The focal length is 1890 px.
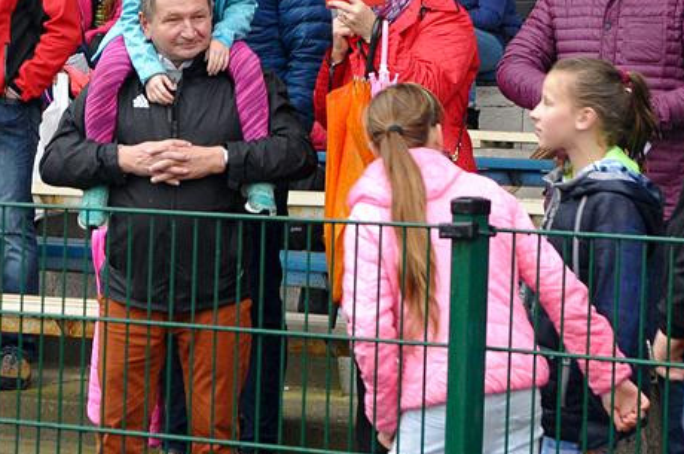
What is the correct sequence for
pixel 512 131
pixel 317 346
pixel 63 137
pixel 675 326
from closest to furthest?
pixel 675 326 → pixel 317 346 → pixel 63 137 → pixel 512 131

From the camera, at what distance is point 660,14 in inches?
235

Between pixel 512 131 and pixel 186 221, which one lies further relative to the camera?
pixel 512 131

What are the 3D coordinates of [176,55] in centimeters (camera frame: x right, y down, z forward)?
(-51, -52, 578)

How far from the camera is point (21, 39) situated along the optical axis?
7.37m

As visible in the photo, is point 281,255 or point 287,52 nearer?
point 281,255

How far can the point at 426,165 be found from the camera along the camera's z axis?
188 inches

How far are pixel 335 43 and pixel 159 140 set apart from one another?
869 mm

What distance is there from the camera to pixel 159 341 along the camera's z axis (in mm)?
5544

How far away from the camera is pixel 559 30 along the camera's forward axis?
620 cm

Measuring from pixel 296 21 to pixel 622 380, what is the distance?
9.69 ft

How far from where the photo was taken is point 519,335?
4.33 m

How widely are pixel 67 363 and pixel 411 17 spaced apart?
1586mm

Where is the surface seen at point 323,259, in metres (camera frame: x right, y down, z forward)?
(-0.06, 0.11, 6.52)

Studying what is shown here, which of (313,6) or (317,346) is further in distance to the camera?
(313,6)

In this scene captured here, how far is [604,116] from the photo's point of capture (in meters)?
5.07

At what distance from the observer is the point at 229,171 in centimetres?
570

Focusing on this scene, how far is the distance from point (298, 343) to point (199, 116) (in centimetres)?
111

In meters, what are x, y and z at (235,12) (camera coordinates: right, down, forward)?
(-0.35, -0.70, 6.13)

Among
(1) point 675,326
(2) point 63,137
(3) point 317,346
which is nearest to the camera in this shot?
(1) point 675,326

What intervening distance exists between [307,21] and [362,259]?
2.06 m

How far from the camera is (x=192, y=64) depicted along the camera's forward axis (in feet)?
19.2

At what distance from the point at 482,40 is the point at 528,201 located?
1805mm
